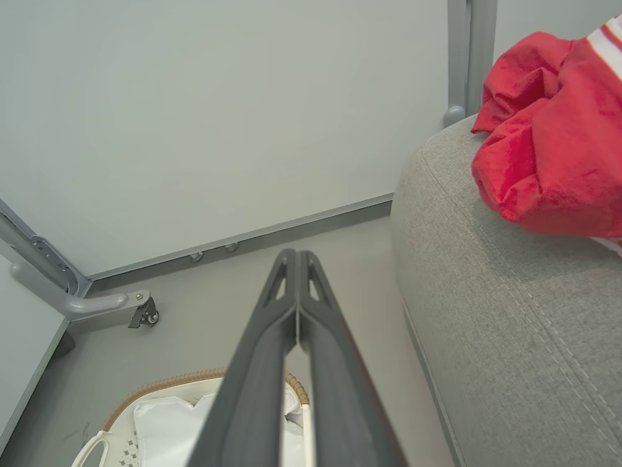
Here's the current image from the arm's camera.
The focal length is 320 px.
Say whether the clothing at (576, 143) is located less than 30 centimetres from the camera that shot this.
Yep
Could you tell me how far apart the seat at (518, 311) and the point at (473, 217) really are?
About 8.7 centimetres
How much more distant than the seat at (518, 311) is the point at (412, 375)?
About 29.5 centimetres
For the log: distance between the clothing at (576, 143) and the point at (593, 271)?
About 7.8 centimetres
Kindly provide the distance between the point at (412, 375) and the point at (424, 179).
About 32.3 centimetres
